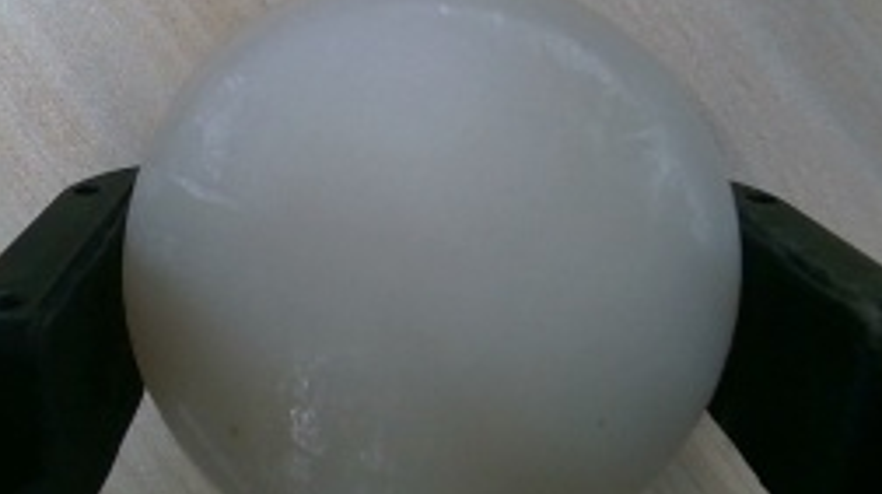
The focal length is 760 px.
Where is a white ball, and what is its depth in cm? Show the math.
Position in the image: (432, 243)
Endpoints: (127, 269), (736, 269)
Size in the image = 736 - 127 = 609 px
Real size ≈ 6.2 cm
Depth = focal length * real size / size in the image = 760 * 6.2 / 609 = 7.7 cm
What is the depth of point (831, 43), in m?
0.11
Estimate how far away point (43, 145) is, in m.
0.11
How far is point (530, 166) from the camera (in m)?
0.07
